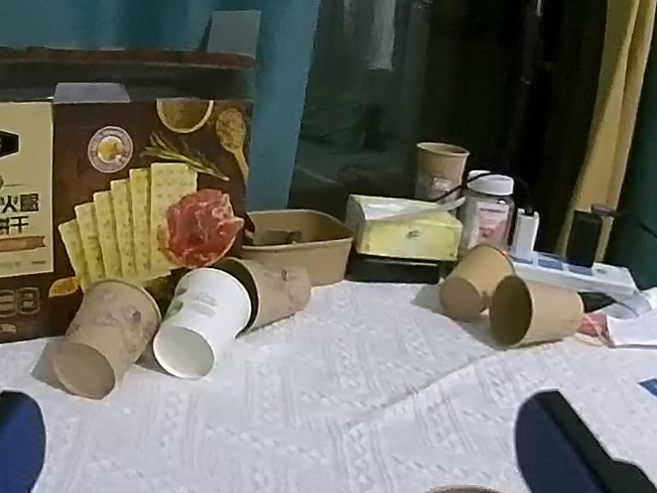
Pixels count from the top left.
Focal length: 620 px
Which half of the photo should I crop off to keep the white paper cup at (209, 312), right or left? Right
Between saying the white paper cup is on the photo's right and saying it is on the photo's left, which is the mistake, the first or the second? The first
